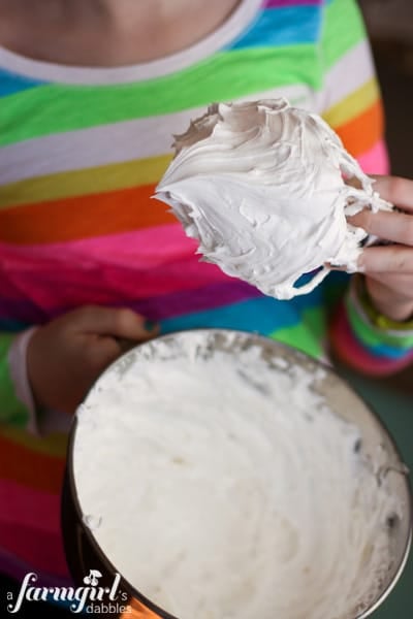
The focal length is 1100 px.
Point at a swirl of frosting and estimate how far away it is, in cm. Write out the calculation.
Position in the image: (268, 194)
Edges: (178, 136), (357, 254)
Apparent size = √((357 − 178)² + (254 − 136)²) = 214 px
Real size ≈ 12.0 cm
Depth = focal length × real size / apparent size = 1100 × 12.0 / 214 = 61.7 cm
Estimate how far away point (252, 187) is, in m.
0.608
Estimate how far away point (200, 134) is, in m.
0.622
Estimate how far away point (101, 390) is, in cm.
67.7
